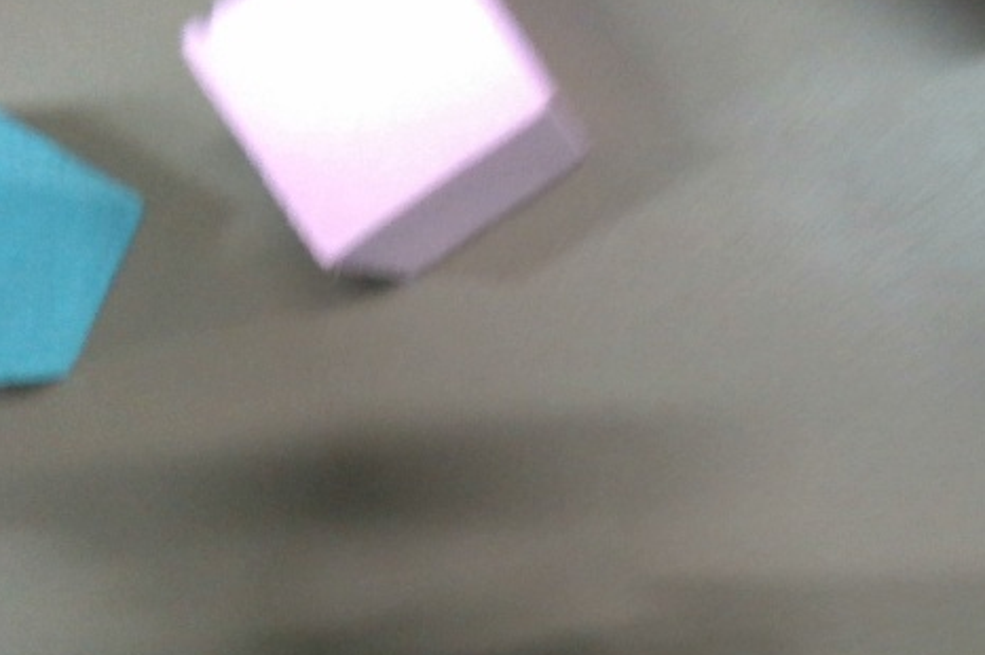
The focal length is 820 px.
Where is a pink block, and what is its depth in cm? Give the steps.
Pixel: (368, 66)
Edges: (258, 169), (503, 7)
Apparent size = sqrt((503 - 258)^2 + (169 - 7)^2) = 294 px
Real size ≈ 6.5 cm
Distance from the camera = focal length * real size / apparent size = 820 * 6.5 / 294 = 18.1 cm
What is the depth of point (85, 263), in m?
0.24
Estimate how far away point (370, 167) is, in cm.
17.9
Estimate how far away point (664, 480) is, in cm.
23.9
